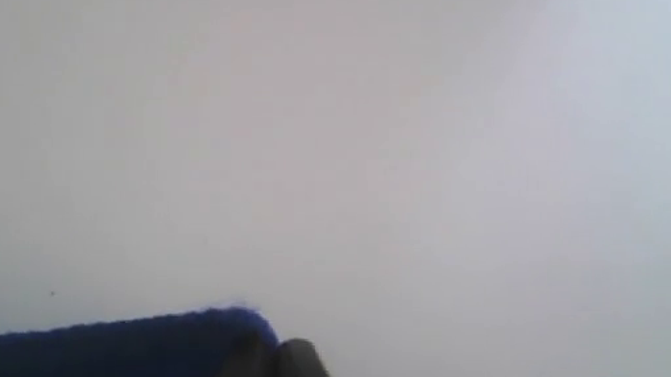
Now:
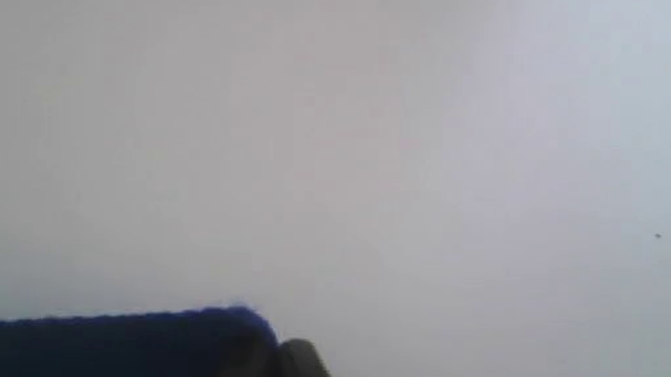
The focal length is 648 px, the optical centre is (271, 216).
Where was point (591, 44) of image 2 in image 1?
[652, 32]
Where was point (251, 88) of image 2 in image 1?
[365, 57]
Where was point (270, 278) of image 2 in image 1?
[385, 210]
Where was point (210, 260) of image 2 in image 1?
[337, 193]
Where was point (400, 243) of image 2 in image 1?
[489, 188]
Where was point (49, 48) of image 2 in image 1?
[200, 16]
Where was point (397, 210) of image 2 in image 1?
[487, 162]
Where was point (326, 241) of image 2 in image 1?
[429, 184]
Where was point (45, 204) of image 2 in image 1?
[206, 143]
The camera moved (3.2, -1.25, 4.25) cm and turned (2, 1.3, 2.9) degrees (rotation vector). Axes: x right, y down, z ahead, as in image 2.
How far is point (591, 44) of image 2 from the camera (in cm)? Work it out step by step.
Match in image 1: (652, 32)
Lens distortion: small
With the camera's turn undone = (652, 32) rotated by (-2, -1.3, -2.9) degrees = (620, 40)
Disparity in x = 620 - 591 = 29 px
Pixels from centre = 620 - 271 = 349 px
Depth = (focal length * move right - pixels from centre * move ahead) / disparity = (648 * 3.2 - 349 * 4.25) / 29 = (2073.6 - 1483.25) / 29 = 590.35 / 29 = 20.4 cm
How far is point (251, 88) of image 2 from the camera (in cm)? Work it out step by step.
Match in image 1: (365, 57)
Lens distortion: small
With the camera's turn undone = (365, 57) rotated by (-2, -1.3, -2.9) degrees = (342, 77)
Disparity in x = 342 - 251 = 91 px
Pixels from centre = 342 - 271 = 71 px
Depth = (focal length * move right - pixels from centre * move ahead) / disparity = (648 * 3.2 - 71 * 4.25) / 91 = (2073.6 - 301.75) / 91 = 1771.85 / 91 = 19.5 cm
